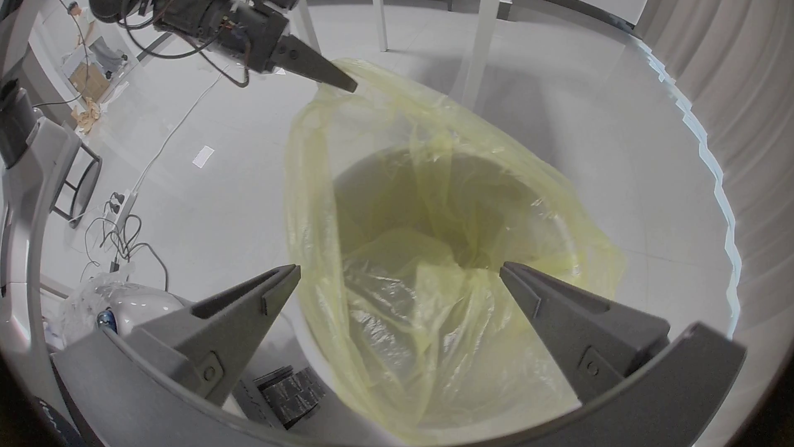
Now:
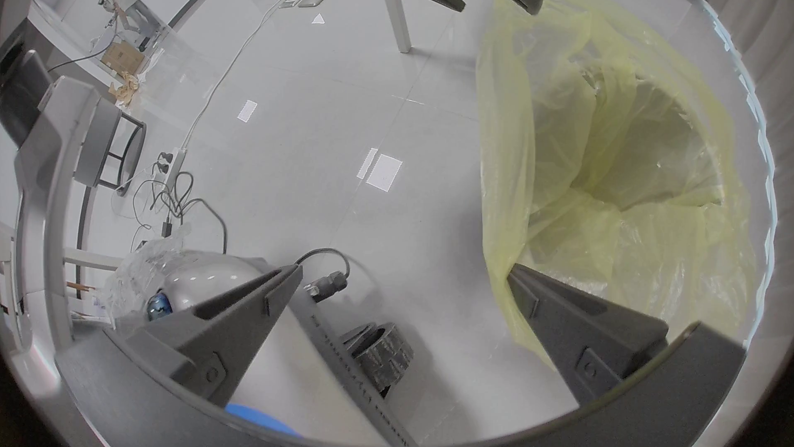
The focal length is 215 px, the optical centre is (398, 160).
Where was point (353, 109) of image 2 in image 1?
[287, 170]
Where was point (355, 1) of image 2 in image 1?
hidden
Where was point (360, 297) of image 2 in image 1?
[282, 344]
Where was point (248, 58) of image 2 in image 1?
[205, 108]
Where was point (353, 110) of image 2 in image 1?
[287, 171]
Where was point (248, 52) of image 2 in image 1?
[207, 103]
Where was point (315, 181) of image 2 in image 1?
[248, 234]
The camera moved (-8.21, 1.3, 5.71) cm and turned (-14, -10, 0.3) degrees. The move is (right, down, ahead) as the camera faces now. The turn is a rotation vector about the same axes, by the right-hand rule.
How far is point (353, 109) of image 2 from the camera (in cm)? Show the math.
Same point in image 1: (287, 170)
Lens distortion: too large to triangulate
Depth by eye ≈ 45.9 cm
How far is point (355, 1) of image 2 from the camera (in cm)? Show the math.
Same point in image 1: hidden, so can't triangulate
Depth by eye ≈ 63.3 cm
